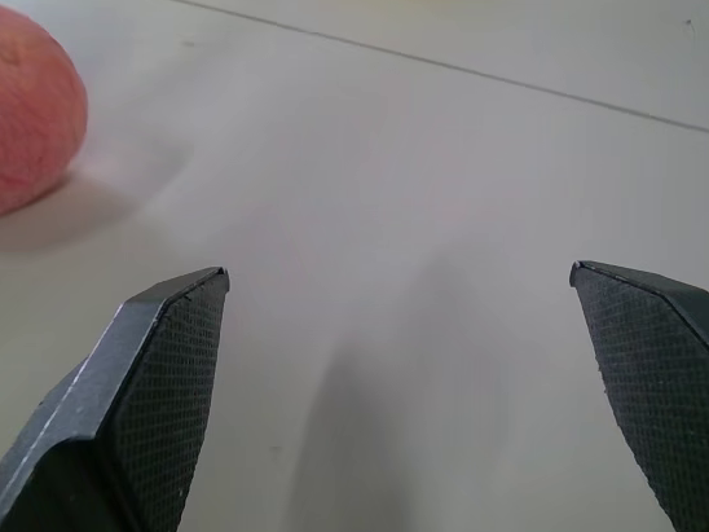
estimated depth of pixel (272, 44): 24.5 cm
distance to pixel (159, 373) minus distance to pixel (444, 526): -4.1 cm
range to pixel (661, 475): 7.3 cm
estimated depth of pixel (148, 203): 17.5 cm
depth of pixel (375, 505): 11.1 cm
